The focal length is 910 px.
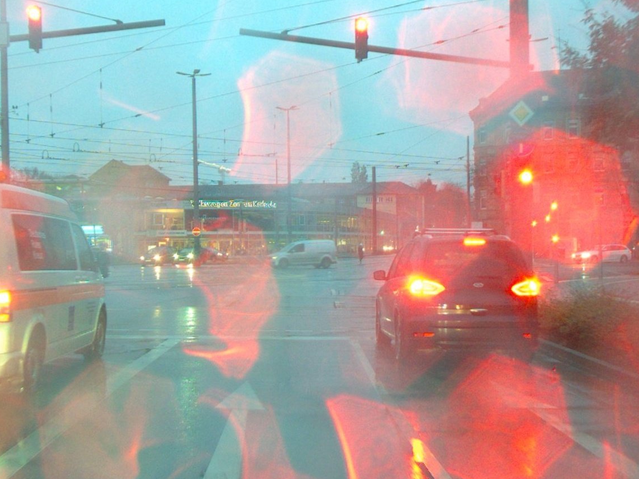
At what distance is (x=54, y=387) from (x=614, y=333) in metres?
9.30

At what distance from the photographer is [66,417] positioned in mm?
8265

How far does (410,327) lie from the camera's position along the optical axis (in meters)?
11.9

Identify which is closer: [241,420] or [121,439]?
[121,439]

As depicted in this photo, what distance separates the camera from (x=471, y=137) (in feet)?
66.7

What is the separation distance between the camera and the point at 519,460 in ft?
38.4

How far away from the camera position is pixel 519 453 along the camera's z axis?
11516 millimetres

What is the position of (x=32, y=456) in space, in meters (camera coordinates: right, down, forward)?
(-2.63, 1.90, 8.19)

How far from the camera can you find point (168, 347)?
1382 centimetres

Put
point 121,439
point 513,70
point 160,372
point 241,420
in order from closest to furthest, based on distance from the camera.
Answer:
point 121,439
point 241,420
point 160,372
point 513,70

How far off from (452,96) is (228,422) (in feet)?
44.9

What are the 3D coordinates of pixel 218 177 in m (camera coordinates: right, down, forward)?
(-7.50, -4.43, 67.16)

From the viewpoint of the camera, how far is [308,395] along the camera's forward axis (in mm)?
9577

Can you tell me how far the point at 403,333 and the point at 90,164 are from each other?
398 inches

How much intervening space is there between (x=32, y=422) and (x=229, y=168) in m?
59.5

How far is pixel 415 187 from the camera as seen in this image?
2048 cm

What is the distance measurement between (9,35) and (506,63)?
34.8 ft

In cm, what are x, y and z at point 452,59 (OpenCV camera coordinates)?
(289, -375, 2012)

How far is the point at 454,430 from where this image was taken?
11.7m

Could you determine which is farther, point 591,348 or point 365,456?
point 591,348

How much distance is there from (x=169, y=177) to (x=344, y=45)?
4813 centimetres

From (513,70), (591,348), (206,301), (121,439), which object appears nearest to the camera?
(121,439)

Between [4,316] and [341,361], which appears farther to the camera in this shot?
[341,361]
